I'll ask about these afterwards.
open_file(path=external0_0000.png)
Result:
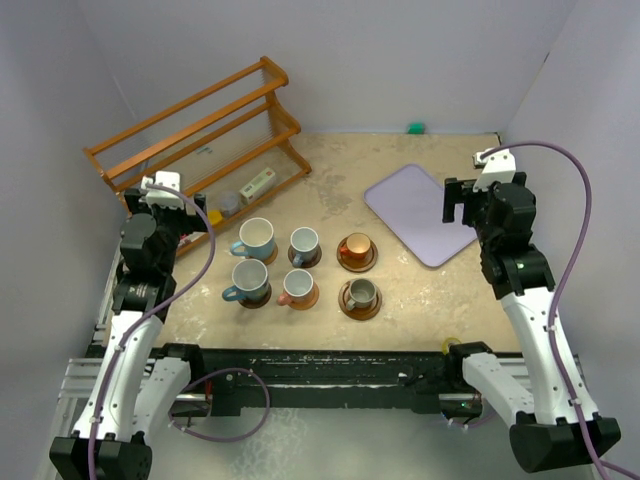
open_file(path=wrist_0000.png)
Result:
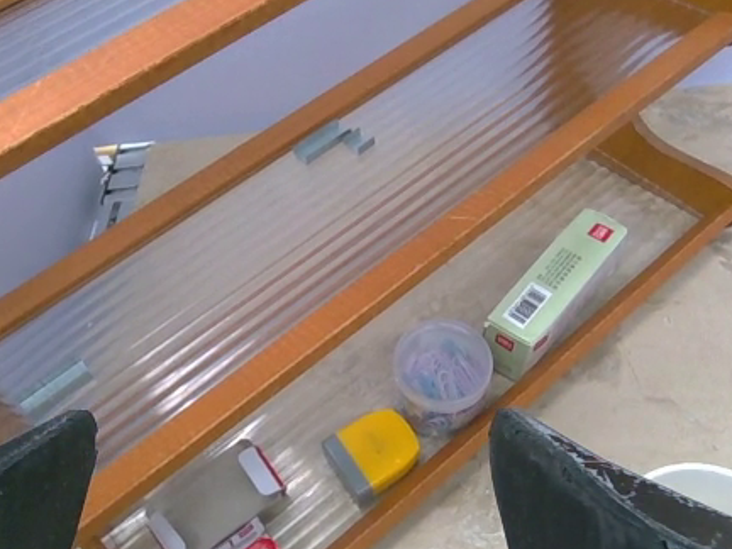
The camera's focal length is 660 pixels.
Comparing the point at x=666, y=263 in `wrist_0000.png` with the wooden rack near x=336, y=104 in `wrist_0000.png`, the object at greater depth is the point at x=666, y=263 in `wrist_0000.png`.
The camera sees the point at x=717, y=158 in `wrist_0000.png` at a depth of 56cm.
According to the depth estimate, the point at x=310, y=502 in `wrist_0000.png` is 41cm from the camera.
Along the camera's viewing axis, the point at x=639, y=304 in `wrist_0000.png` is 45cm out.
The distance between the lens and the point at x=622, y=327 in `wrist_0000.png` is 47cm.
